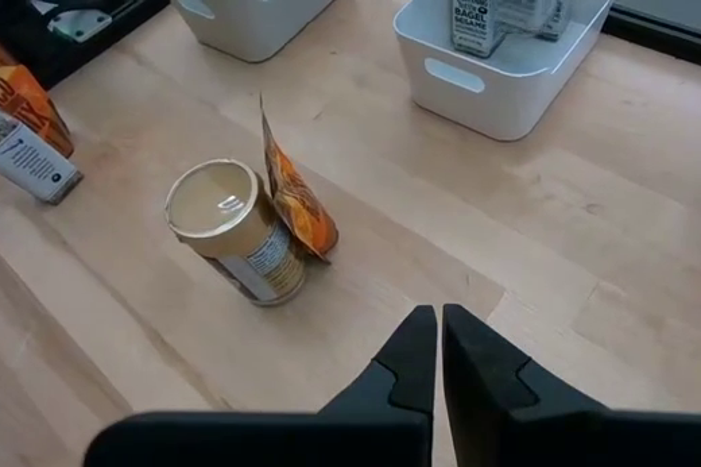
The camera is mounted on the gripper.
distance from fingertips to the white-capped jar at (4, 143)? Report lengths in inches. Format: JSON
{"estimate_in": 17.1}
